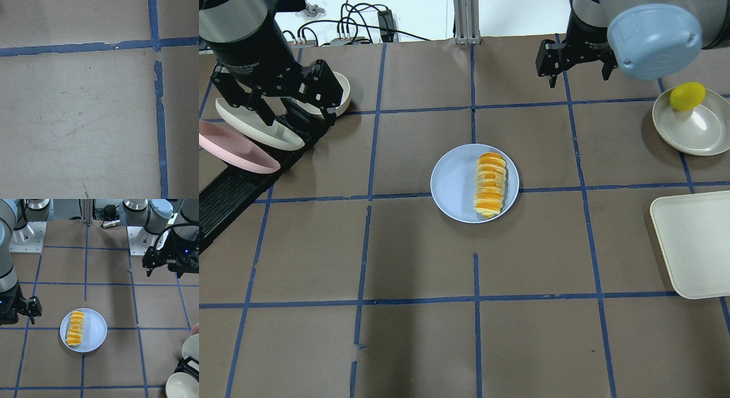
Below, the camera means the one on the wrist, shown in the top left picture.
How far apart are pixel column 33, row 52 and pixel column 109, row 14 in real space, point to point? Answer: 10.6 centimetres
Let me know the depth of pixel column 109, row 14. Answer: 46.9 centimetres
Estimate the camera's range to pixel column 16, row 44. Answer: 49.5 centimetres
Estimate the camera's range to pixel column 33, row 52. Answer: 49.4 centimetres
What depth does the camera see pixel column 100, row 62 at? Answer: 48.8 centimetres
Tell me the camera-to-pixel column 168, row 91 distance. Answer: 48.7 centimetres
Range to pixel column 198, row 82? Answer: 47.8 centimetres
